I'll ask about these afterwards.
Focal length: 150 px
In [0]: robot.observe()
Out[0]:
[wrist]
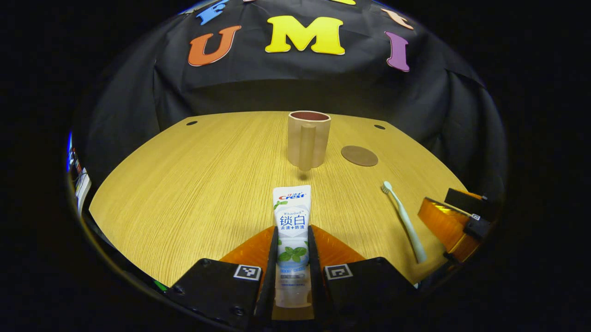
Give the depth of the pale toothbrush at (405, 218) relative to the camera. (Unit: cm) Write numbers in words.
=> sixteen centimetres
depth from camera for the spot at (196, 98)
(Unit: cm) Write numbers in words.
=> fifty-one centimetres
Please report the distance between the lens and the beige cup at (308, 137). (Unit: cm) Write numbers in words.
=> twenty centimetres
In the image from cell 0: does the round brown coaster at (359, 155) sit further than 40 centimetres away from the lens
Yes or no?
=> no
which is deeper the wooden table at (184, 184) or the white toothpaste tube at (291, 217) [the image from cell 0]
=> the wooden table
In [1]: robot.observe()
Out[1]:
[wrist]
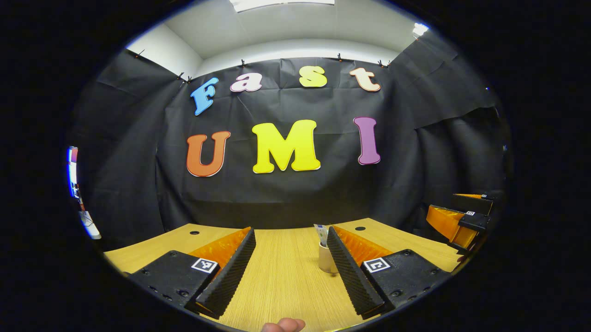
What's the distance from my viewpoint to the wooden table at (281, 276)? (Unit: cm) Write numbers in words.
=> twenty-seven centimetres
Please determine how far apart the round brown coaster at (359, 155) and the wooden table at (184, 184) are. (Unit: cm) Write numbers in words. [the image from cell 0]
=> thirty-five centimetres
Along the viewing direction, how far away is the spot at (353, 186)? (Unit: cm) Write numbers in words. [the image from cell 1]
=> sixty-seven centimetres
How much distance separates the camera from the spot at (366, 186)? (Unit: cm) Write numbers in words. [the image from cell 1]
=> sixty-eight centimetres
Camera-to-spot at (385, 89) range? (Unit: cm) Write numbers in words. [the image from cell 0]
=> fifty centimetres
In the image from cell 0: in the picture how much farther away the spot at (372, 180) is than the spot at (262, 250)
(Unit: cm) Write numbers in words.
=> fourteen centimetres
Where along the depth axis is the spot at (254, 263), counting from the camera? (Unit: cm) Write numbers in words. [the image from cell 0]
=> eight centimetres
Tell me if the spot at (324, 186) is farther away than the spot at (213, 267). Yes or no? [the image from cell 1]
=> yes
